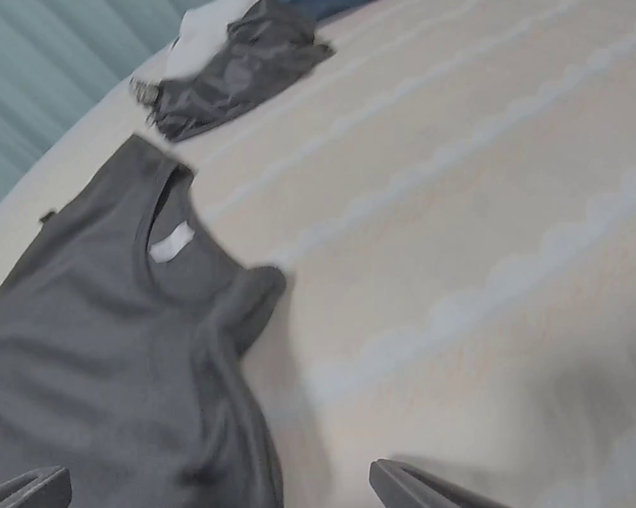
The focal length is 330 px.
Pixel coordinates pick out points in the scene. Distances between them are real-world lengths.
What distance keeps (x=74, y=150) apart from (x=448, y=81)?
84.2 centimetres

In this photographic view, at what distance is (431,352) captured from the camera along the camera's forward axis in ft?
0.403

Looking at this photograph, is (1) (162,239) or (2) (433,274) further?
(1) (162,239)

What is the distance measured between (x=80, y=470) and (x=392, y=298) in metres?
0.189

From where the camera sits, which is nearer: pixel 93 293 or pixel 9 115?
pixel 93 293

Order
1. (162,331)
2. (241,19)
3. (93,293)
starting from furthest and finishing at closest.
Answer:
(241,19) → (93,293) → (162,331)

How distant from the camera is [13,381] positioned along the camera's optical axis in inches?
7.73

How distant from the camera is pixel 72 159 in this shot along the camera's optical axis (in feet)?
2.029

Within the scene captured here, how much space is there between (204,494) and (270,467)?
31 mm

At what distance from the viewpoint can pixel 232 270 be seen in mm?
186

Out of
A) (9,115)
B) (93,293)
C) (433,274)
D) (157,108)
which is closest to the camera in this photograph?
(433,274)

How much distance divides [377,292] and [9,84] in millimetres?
1843

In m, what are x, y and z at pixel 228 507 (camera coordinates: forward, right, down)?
(0.101, -0.028, 0.096)

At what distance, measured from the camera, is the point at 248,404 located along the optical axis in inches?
4.80

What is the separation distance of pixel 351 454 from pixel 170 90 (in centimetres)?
37.0

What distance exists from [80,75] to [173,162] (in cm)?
148.9

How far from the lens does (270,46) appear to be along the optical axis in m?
0.289

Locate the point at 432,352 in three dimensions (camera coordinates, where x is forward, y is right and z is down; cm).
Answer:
(12.3, 4.4, 3.5)

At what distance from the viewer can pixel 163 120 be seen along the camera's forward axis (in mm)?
338

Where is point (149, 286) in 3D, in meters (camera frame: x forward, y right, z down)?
(0.204, -0.113, 0.020)

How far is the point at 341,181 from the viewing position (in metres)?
0.199

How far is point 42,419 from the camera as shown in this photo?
0.157m

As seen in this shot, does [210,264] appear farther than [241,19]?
No
